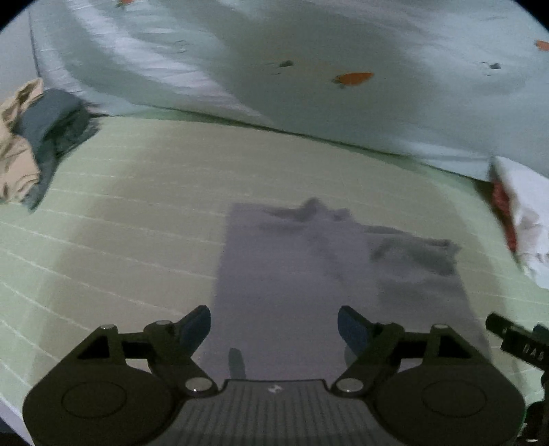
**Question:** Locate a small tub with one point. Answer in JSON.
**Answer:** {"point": null}

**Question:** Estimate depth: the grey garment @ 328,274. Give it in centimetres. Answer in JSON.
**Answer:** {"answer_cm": 26.7}

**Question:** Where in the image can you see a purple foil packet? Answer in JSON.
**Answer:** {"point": null}

